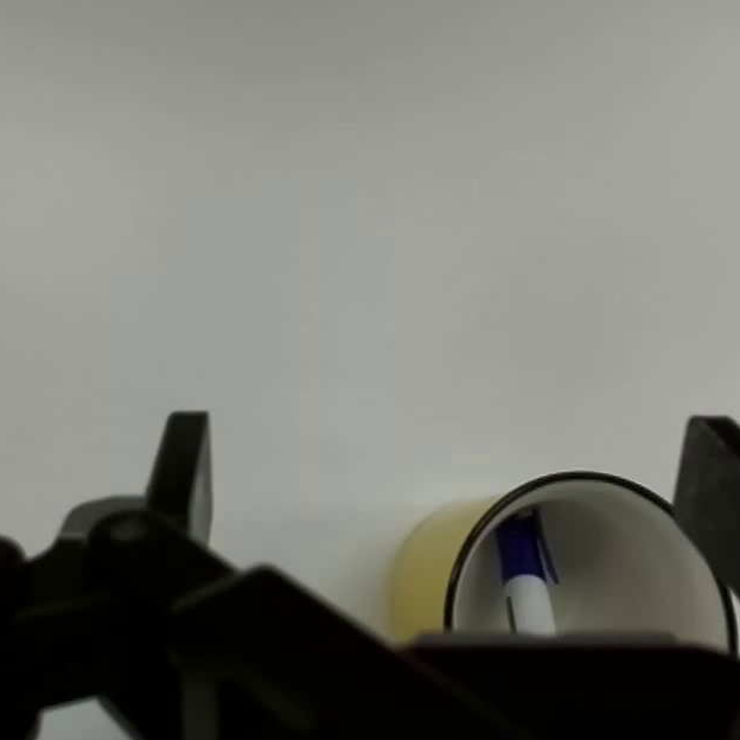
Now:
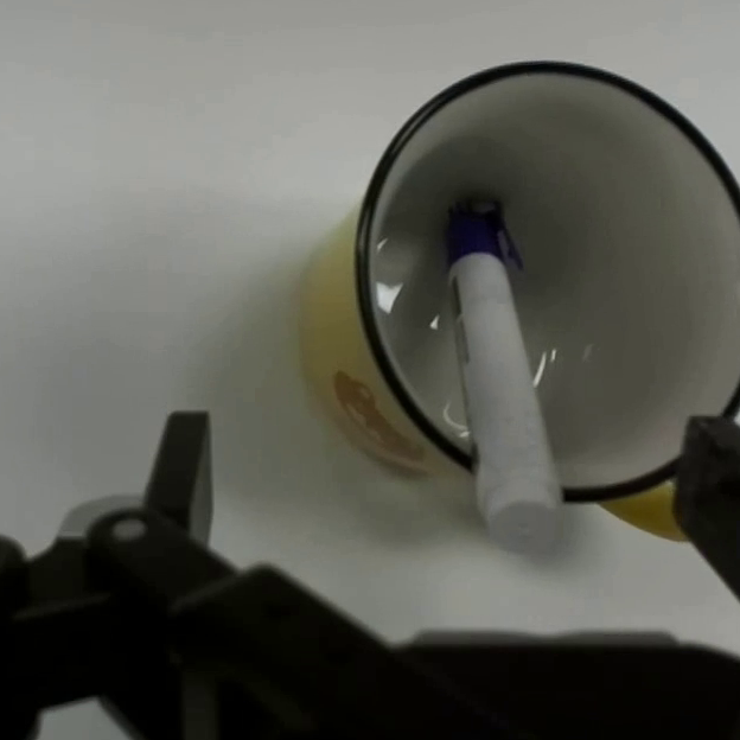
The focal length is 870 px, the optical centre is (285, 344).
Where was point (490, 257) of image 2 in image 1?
[535, 576]
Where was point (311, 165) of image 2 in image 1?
[390, 479]
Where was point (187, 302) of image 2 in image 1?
hidden
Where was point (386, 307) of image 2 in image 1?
[456, 595]
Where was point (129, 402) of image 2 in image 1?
hidden
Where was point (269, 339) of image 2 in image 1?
[369, 620]
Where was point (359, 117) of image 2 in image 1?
[424, 437]
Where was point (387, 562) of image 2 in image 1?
out of view
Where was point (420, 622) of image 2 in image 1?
out of view
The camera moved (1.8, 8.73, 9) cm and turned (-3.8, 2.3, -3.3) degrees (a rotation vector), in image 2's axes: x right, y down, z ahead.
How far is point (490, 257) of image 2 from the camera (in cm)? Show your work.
Match in image 1: (535, 576)
Lens distortion: small
Corrected for the turn = (535, 576) rotated by (3.8, -2.3, 3.3) degrees = (482, 526)
Parallax in y = 526 - 257 = 269 px
Pixels from centre = 526 - 344 = 182 px
Depth = (focal length * move down - pixels from centre * move ahead) / parallax = (870 * 8.73 - 182 * 9) / 269 = (7595.1 - 1638) / 269 = 5957.1 / 269 = 22.1 cm
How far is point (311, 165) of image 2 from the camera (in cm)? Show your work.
Match in image 1: (390, 479)
Lens distortion: small
Corrected for the turn = (390, 479) rotated by (3.8, -2.3, 3.3) degrees = (348, 425)
Parallax in y = 425 - 165 = 260 px
Pixels from centre = 425 - 344 = 81 px
Depth = (focal length * move down - pixels from centre * move ahead) / parallax = (870 * 8.73 - 81 * 9) / 260 = (7595.1 - 729) / 260 = 6866.1 / 260 = 26.4 cm
